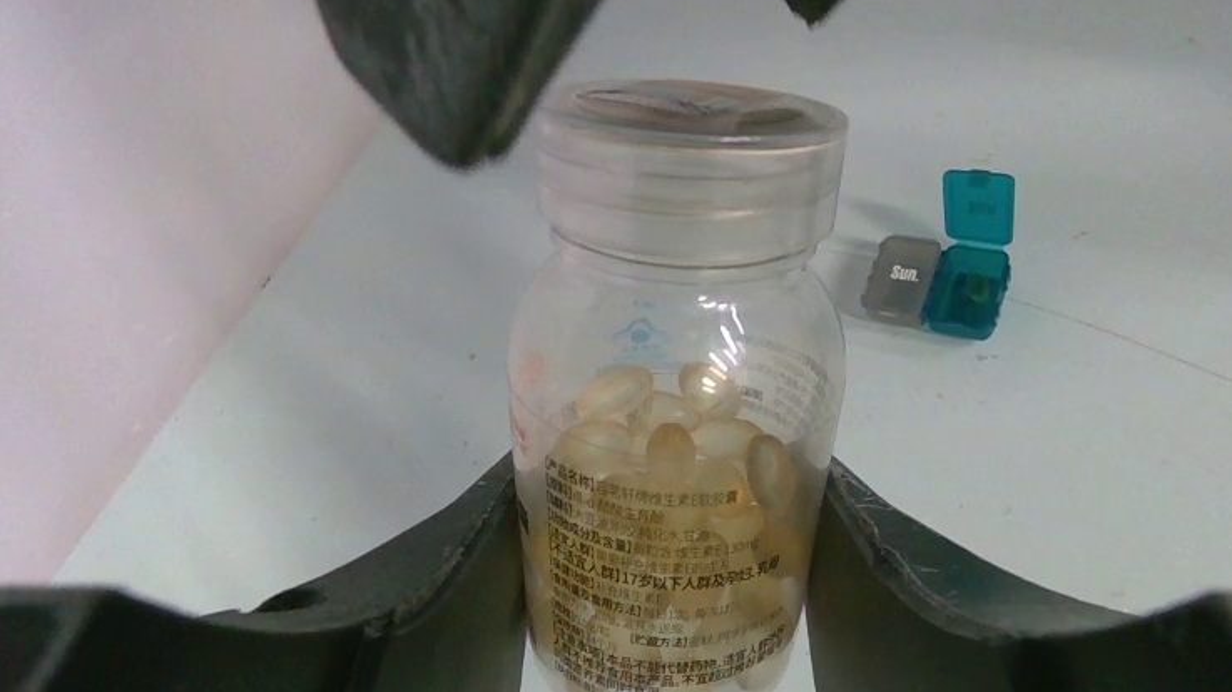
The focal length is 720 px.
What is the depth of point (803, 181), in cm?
8.3
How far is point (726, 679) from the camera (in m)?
0.11
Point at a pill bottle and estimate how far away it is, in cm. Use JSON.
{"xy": [677, 373], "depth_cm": 9.4}
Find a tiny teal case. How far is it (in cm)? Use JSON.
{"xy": [963, 300], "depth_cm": 31.4}
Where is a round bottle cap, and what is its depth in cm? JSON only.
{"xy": [692, 166], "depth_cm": 7.8}
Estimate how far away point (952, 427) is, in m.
0.31
